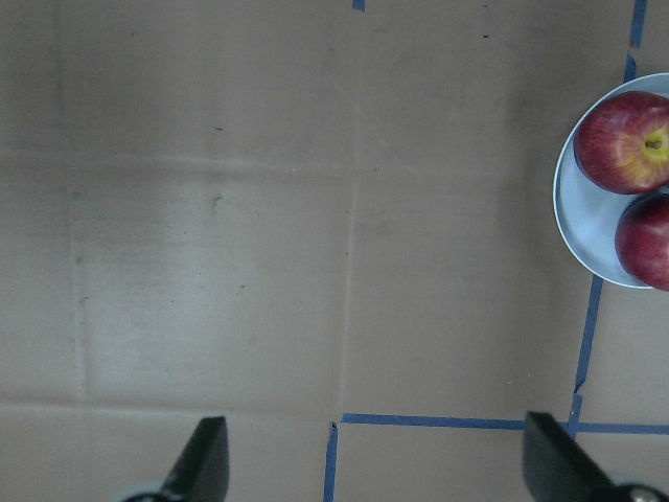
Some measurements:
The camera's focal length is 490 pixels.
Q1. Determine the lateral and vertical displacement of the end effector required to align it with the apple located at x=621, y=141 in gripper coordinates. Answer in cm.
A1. right by 19.5cm, up by 11.8cm

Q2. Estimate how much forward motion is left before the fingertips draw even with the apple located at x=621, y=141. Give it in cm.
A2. 21.0cm

